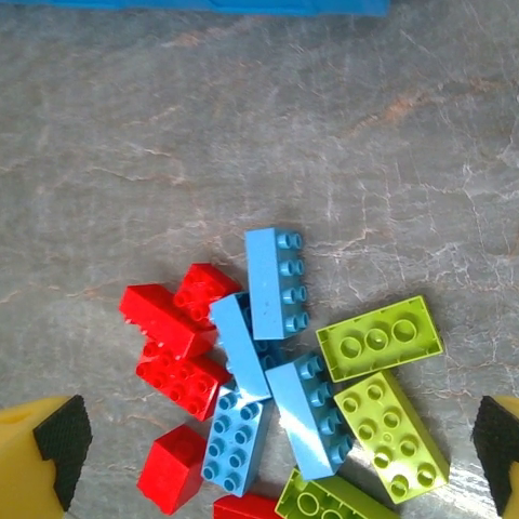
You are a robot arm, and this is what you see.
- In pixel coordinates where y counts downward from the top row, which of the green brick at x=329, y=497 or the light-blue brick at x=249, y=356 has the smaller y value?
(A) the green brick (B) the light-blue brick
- B
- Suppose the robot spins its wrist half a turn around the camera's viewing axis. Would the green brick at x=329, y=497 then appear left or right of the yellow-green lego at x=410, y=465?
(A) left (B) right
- B
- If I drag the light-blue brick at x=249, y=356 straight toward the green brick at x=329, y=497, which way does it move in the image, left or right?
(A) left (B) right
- B
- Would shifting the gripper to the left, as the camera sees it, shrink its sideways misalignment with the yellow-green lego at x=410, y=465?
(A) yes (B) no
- B
